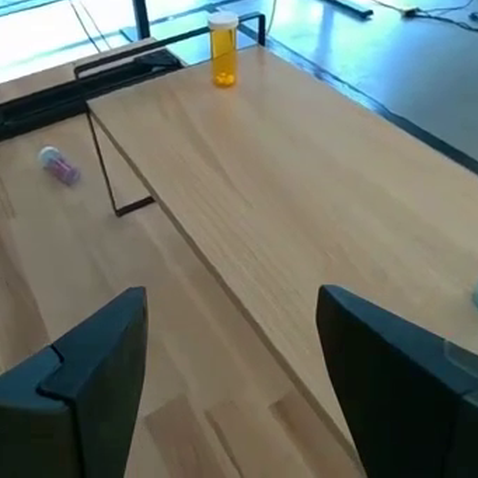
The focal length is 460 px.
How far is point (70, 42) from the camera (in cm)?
275.7
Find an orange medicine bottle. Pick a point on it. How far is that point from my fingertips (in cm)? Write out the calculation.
Where the fingertips would meet: at (241, 303), depth: about 10.9 cm
Orange medicine bottle: at (223, 20), depth: about 38.8 cm
Ahead = object depth - fingertip depth = 38.8 - 10.9 = 27.9 cm
Right of the fingertips: about 1.2 cm
Down from the fingertips: about -19.6 cm
Distance = sqrt(ahead^2 + right^2 + down^2) = sqrt(27.9^2 + 1.2^2 + (-19.6)^2) = 34.1 cm
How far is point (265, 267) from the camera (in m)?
0.272
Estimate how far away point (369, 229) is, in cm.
28.8
